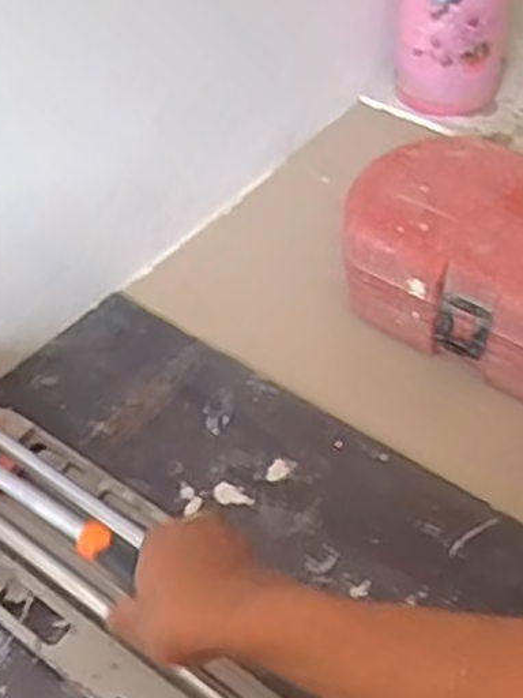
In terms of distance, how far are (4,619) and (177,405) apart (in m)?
0.26

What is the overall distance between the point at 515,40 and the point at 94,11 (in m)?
0.57

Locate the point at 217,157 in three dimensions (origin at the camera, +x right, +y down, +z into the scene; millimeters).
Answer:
(-58, -260, 1196)

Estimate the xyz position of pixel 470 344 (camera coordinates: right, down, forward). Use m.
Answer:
(0.196, -0.004, 0.791)

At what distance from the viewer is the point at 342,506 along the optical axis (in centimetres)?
74.2

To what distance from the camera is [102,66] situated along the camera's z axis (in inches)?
43.44

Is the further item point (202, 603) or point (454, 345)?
point (454, 345)

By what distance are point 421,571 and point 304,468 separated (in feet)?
0.46

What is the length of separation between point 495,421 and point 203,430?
0.28 metres

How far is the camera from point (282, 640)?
0.43m

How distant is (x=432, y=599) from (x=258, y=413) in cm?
24.1

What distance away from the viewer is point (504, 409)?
31.58 inches

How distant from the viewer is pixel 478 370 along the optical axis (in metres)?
0.81

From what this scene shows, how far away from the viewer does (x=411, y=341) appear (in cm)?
84.2

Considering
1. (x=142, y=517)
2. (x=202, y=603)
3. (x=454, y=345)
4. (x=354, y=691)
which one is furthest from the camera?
(x=454, y=345)

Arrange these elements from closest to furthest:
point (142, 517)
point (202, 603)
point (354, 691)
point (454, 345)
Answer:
point (354, 691) < point (202, 603) < point (142, 517) < point (454, 345)

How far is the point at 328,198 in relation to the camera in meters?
1.07

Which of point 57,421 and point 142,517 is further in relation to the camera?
point 57,421

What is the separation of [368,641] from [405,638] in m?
0.02

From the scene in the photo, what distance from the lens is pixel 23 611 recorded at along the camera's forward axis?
696 millimetres

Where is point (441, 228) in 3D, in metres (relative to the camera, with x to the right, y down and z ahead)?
(0.169, -0.111, 0.796)

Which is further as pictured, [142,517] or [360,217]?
[360,217]

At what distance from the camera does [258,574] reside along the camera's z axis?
461mm
